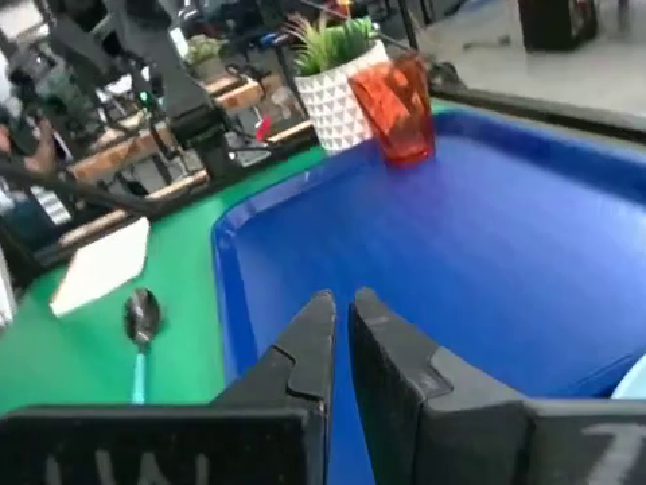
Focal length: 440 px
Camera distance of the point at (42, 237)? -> 74.2 centimetres
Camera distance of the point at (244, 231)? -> 55.1 centimetres
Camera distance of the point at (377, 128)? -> 52.6 centimetres
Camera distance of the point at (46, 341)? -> 50.3 centimetres
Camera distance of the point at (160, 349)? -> 40.3 centimetres
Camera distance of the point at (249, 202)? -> 57.5 centimetres
